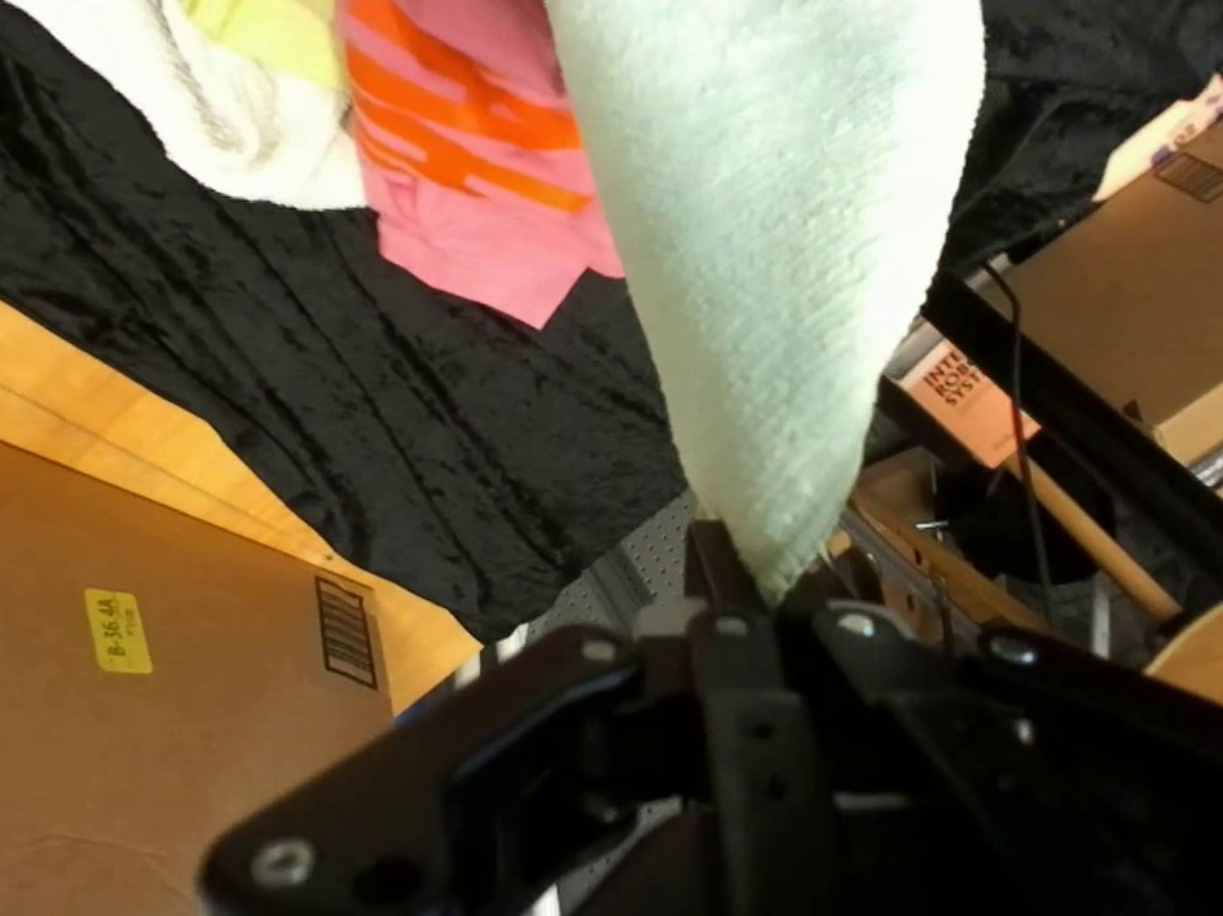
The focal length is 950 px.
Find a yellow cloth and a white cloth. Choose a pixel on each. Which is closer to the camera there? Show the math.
Yellow cloth: pixel (267, 21), depth ~ 34.7 cm
White cloth: pixel (249, 124), depth ~ 38.9 cm
Compare the depths: 34.7 < 38.9
Closer: yellow cloth
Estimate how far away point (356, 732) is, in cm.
51.1
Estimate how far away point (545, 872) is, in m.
0.11
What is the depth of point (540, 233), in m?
0.45
